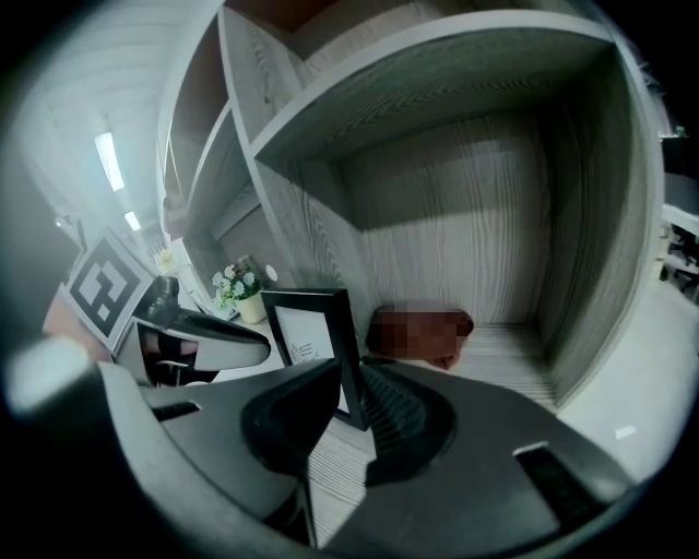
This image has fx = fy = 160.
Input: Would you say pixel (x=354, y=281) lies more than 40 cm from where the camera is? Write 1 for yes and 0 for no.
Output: 0
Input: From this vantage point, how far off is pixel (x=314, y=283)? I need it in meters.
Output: Around 0.158 m.
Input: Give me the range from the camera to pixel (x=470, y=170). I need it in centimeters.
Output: Roughly 13.6 cm from the viewpoint.
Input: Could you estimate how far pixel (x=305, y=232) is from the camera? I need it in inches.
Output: 6.0 in or so.
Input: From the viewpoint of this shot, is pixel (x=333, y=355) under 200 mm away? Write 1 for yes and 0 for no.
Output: 1
